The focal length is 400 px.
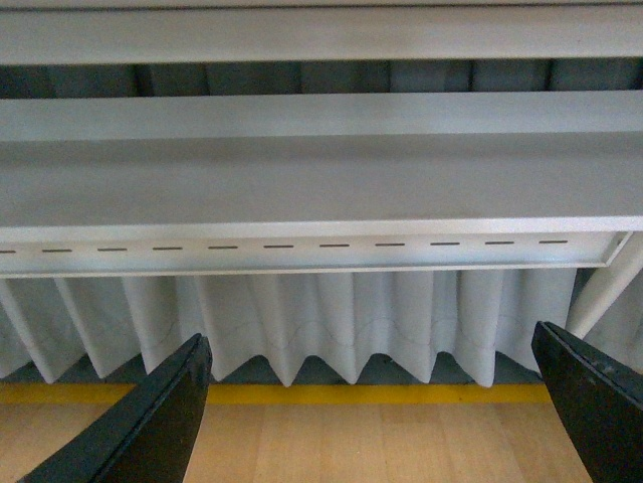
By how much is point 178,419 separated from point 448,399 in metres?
0.802

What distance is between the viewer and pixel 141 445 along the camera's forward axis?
0.072 metres

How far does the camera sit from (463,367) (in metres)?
0.781

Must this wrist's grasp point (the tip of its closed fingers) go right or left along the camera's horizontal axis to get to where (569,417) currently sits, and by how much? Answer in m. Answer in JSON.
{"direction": "right", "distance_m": 0.046}

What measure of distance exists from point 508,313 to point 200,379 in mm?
814

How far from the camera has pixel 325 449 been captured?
2.375ft

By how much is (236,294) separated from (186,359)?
696 mm

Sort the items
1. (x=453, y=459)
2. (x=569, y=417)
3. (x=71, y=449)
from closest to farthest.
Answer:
(x=71, y=449) → (x=569, y=417) → (x=453, y=459)

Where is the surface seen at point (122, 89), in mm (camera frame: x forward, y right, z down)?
(587, -296, -233)

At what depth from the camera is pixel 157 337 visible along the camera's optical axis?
757mm

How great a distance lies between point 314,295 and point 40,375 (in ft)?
1.956

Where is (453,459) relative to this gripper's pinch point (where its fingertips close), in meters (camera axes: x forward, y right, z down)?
(0.603, 0.226, 0.355)

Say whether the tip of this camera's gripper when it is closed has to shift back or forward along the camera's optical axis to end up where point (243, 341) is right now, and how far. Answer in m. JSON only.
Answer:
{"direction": "forward", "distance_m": 0.690}

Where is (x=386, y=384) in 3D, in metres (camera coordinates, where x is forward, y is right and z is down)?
(0.813, 0.131, 0.282)

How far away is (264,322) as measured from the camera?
0.790m

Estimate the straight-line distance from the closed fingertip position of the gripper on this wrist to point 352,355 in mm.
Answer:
683

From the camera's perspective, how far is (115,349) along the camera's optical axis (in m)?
0.766

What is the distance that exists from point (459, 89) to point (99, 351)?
2.551 ft

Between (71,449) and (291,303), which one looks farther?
(291,303)

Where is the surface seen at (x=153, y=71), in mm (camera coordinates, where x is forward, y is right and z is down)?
(559, -238, -245)

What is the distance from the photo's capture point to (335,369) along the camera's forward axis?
776mm

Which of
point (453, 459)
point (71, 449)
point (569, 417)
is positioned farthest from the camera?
point (453, 459)

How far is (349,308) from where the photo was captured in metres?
0.742

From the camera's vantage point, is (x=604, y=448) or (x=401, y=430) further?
(x=401, y=430)

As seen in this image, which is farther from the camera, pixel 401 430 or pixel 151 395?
pixel 401 430

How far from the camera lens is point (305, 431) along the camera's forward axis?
2.456 feet

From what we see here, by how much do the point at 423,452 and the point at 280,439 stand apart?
260mm
